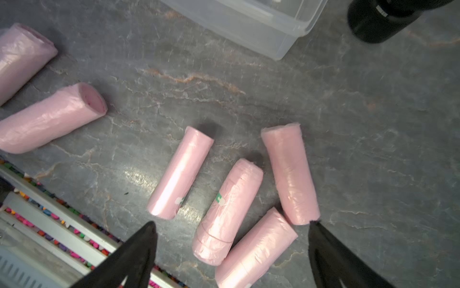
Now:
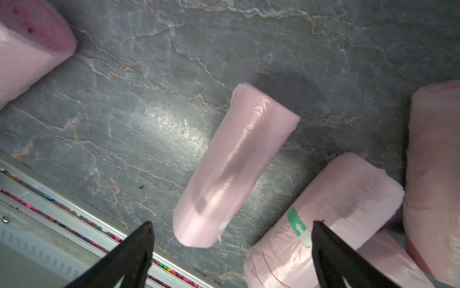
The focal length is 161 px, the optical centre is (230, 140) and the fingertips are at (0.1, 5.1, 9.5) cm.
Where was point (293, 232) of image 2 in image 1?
[216, 202]
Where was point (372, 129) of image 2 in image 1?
[255, 148]
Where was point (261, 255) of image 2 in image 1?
[201, 225]
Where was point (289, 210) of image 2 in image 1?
[217, 195]
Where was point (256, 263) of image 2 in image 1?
[198, 232]
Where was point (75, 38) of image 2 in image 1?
[107, 107]
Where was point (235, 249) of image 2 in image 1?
[188, 238]
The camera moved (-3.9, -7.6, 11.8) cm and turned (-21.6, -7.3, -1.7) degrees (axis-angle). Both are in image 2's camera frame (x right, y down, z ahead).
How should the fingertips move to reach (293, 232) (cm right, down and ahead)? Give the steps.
In image 1: (216, 202)
Lens distortion: small
Corrected for the turn = (216, 202) rotated by (21.6, 7.3, 1.7) degrees = (236, 138)
Shift in y = 138 - 232 = -94 px
Pixels from centre = 138 - 140 = -2 px
Depth = (focal length × move down - pixels from centre × move ahead) / shift = (161 × (-7.6) - (-2) × 11.8) / (-94) = (-1223.6 - (-23.6)) / (-94) = -1200 / (-94) = 12.8 cm
Right of the camera ≈ 5.0 cm
Down from the camera ≈ 6.8 cm
From the fingertips = (right, down, depth) - fingertips = (5.0, 6.8, 12.8) - (0.1, 5.1, 9.5) = (4.9, 1.7, 3.3) cm
Between the fingers? no
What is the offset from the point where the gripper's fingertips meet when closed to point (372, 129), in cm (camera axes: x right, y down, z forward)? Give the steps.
In image 1: (255, 148)
Lens distortion: small
Corrected for the turn = (255, 148) rotated by (21.6, 7.3, 1.7) degrees = (279, 86)
Shift in x = 279 - 372 = -93 px
Pixels from centre = 279 - 230 = 49 px
Depth = (focal length × move right - pixels from centre × move ahead) / shift = (161 × (-3.9) - 49 × 11.8) / (-93) = (-627.9 - 578.2) / (-93) = -1206.1 / (-93) = 13.0 cm
Right of the camera = (x - centre x) × depth / focal length = (372 - 230) × 13.0 / 161 = 11.5 cm
Down from the camera = (y - centre y) × depth / focal length = (129 - 140) × 13.0 / 161 = -0.9 cm
From the fingertips = (right, down, depth) - fingertips = (11.5, -0.9, 13.0) - (0.1, 5.1, 9.5) = (11.4, -6.0, 3.5) cm
Between the fingers? no
